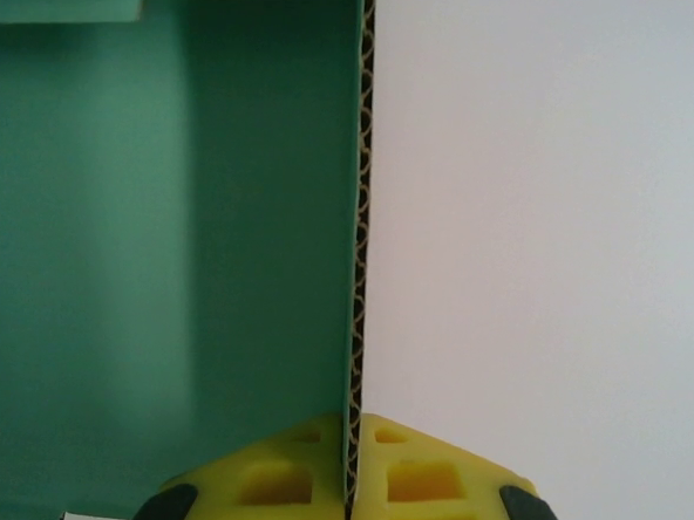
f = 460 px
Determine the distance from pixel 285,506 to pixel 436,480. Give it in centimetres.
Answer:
Roughly 2.5 centimetres
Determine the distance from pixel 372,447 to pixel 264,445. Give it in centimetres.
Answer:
Roughly 1.8 centimetres
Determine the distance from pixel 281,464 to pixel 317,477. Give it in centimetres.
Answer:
Roughly 0.7 centimetres
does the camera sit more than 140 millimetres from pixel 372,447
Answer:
No
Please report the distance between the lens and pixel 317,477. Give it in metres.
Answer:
Roughly 0.066 metres
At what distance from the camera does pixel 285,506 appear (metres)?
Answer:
Roughly 0.059 metres
